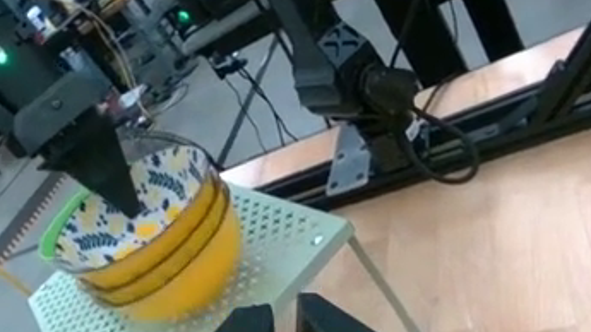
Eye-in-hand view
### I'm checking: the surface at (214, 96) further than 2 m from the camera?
Yep.

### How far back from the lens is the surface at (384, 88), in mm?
514

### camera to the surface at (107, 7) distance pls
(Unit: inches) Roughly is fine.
162

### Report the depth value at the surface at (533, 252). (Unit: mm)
443

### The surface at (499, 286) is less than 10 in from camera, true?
Nope.

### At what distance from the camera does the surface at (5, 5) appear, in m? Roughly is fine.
0.36

